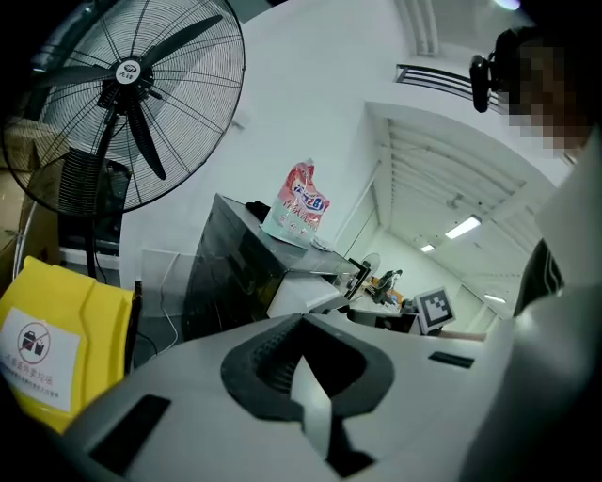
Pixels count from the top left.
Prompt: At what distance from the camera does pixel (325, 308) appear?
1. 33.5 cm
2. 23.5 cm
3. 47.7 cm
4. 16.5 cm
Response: 2

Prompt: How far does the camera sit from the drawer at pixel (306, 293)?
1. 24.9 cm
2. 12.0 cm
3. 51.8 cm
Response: 1

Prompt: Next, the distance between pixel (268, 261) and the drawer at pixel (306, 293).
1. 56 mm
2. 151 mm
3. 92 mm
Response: 3

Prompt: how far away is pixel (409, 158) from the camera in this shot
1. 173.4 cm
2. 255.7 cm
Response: 1

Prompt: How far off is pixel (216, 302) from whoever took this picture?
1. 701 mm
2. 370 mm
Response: 2

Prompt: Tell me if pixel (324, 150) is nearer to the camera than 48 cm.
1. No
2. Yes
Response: 1

